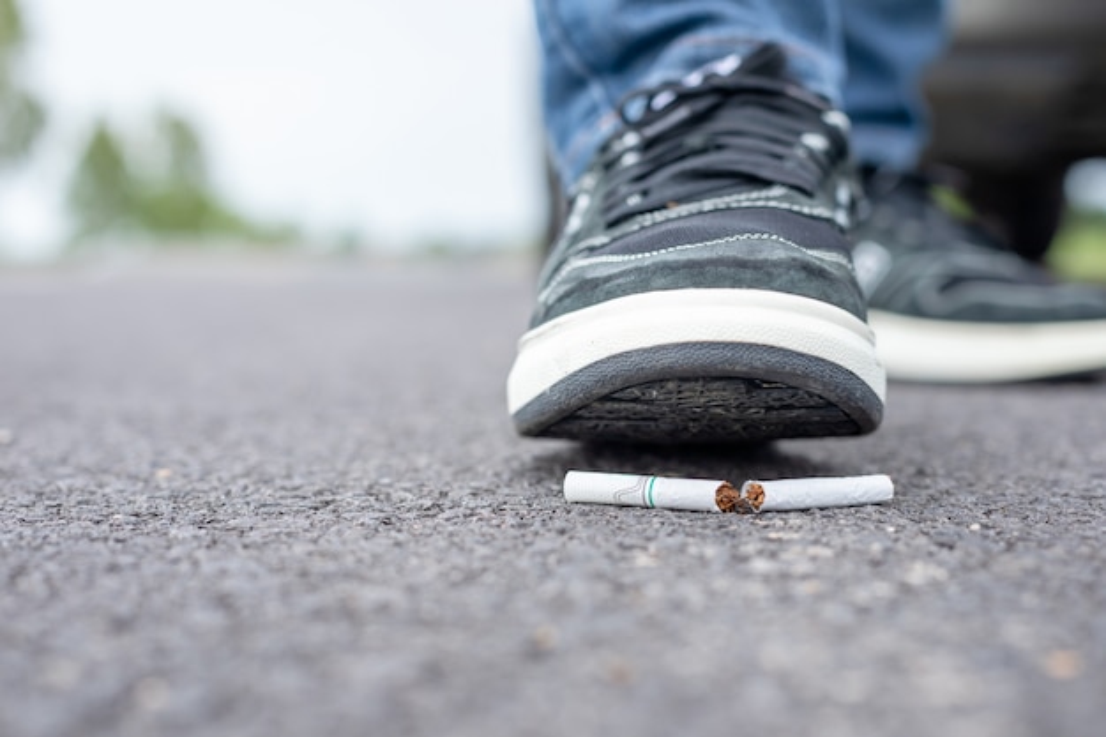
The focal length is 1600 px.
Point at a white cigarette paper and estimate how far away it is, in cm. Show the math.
Pixel: (723, 492)
Edge pixels: (564, 492), (893, 495)
Size in pixels = sqrt((893 - 564)**2 + (495 - 492)**2) = 329 px
Physical size ~ 8.9 cm
Depth = focal length * physical size / size in pixels = 1600 * 8.9 / 329 = 43.3 cm
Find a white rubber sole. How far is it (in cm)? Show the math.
Pixel: (691, 326)
Edge pixels: (522, 343), (864, 326)
Size in pixels = sqrt((864 - 522)**2 + (343 - 326)**2) = 342 px
Physical size ~ 9.7 cm
Depth = focal length * physical size / size in pixels = 1600 * 9.7 / 342 = 45.4 cm
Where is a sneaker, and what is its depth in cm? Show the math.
Pixel: (705, 276)
Edge pixels: (631, 439), (783, 57)
Size in pixels = sqrt((783 - 631)**2 + (439 - 57)**2) = 411 px
Physical size ~ 12.0 cm
Depth = focal length * physical size / size in pixels = 1600 * 12.0 / 411 = 46.7 cm
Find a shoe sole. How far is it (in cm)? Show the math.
Pixel: (698, 372)
Edge pixels: (507, 379), (882, 368)
Size in pixels = sqrt((882 - 507)**2 + (379 - 368)**2) = 375 px
Physical size ~ 10.5 cm
Depth = focal length * physical size / size in pixels = 1600 * 10.5 / 375 = 44.8 cm
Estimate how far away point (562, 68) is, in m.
0.588
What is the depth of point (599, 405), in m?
0.459
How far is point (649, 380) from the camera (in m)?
0.446
